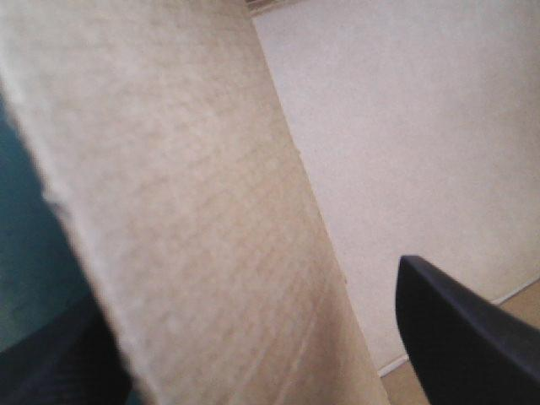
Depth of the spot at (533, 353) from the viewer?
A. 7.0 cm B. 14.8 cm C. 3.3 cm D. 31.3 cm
A. 7.0 cm
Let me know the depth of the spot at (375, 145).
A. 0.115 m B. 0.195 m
B. 0.195 m
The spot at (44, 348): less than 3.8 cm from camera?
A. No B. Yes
A. No
